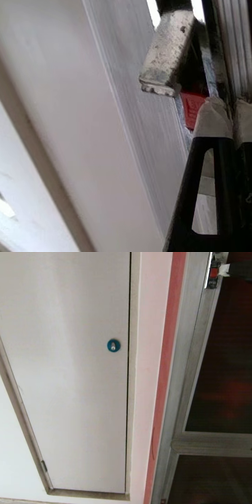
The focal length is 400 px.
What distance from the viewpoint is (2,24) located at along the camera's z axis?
0.727 metres

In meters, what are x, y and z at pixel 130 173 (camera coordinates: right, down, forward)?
(0.011, 0.082, 0.700)

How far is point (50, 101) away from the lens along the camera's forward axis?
0.761 meters

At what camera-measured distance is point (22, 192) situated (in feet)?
3.835

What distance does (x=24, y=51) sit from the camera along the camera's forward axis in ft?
2.377

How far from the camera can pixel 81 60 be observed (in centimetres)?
59.9

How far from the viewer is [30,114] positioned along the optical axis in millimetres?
871

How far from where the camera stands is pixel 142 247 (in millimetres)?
869

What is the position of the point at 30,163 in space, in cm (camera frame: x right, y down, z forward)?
(-21.3, 8.7, 96.7)

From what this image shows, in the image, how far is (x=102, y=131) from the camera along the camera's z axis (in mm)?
680

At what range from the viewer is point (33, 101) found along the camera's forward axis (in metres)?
0.825

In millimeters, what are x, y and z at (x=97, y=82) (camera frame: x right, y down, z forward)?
(-38, -63, 599)
